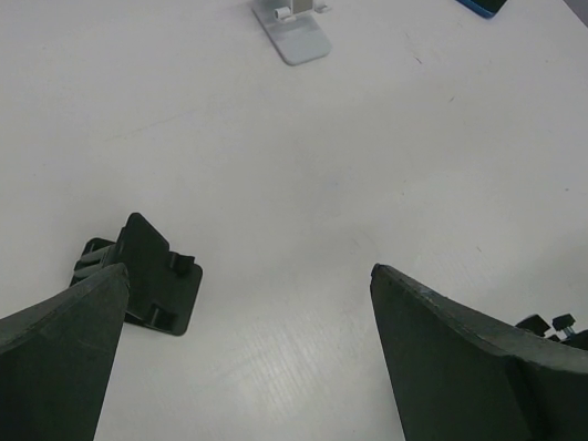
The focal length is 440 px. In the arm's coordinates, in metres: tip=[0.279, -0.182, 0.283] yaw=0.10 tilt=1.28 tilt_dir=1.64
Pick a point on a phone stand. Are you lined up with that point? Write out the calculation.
Phone stand: pixel (285, 6)
Going straight down, the gripper lands at: (214, 354)
Error right in the image ≈ 0.065 m
Error up in the image ≈ 0.386 m
Image right, in the arm's axes = (cos(yaw), sin(yaw)) = (cos(0.10), sin(0.10)) = (0.995, 0.100)
Image up, in the arm's axes = (-sin(yaw), cos(yaw)) = (-0.100, 0.995)
Move = error right × image right + error up × image up = 0.065 × (0.995, 0.100) + 0.386 × (-0.100, 0.995) = (0.026, 0.391) m
New position = tip + move = (0.279, -0.182) + (0.026, 0.391) = (0.305, 0.209) m
Length of the move = √(0.026² + 0.391²) = 0.392 m
Lined up (within 0.02 m)? 0.392 ≥ 0.02, so no
